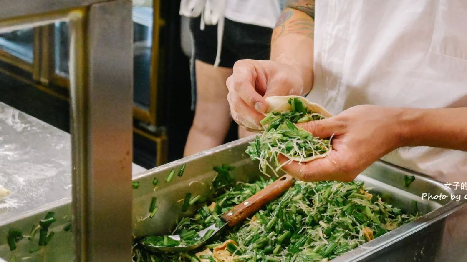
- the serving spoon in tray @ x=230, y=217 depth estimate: 1.21 m.
